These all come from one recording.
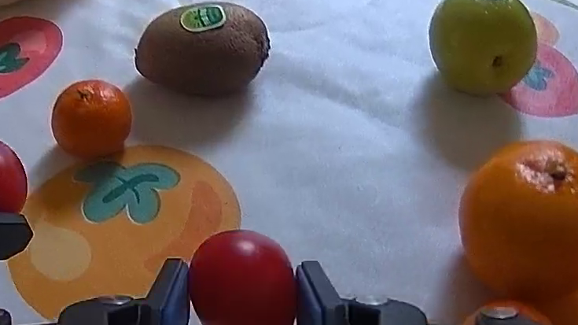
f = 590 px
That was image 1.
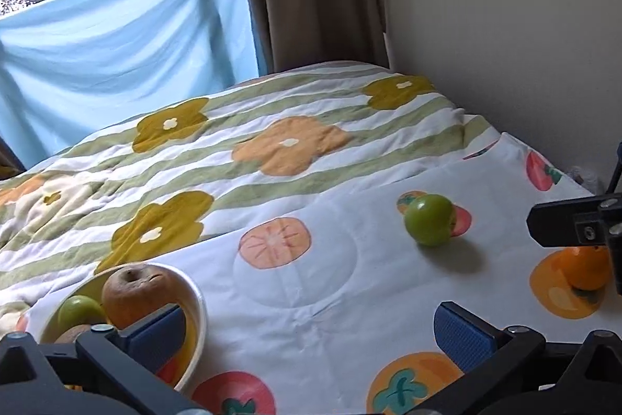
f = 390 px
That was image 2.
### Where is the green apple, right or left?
Right

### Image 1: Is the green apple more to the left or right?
Right

